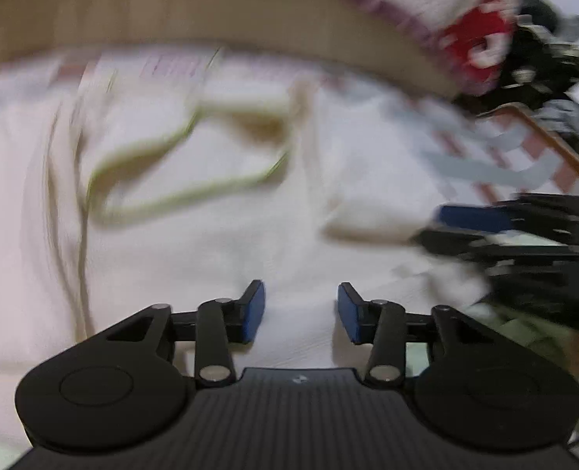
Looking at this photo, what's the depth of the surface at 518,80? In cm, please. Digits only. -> 54.2
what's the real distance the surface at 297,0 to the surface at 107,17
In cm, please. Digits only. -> 32.8
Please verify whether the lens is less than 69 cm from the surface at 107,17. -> yes
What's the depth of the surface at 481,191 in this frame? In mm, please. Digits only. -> 408
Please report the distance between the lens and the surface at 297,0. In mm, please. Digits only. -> 379
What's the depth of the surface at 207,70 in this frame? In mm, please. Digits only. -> 347
